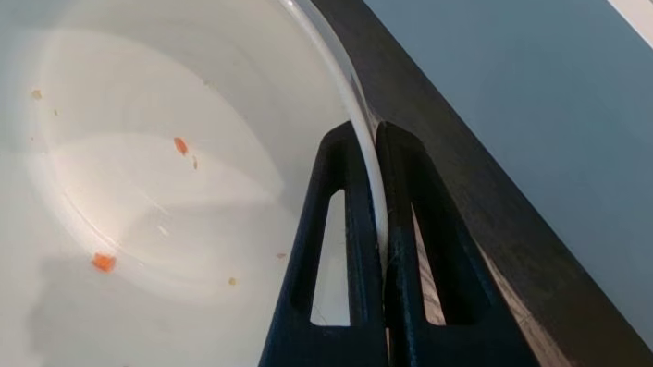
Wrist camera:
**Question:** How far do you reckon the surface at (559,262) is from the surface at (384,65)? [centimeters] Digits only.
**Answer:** 31.2

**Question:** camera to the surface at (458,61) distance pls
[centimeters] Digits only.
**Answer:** 52.8

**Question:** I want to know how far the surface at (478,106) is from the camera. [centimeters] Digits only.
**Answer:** 55.5

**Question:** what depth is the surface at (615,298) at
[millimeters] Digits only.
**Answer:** 561

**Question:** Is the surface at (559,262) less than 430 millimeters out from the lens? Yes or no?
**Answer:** No.

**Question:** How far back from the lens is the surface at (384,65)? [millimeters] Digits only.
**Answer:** 743

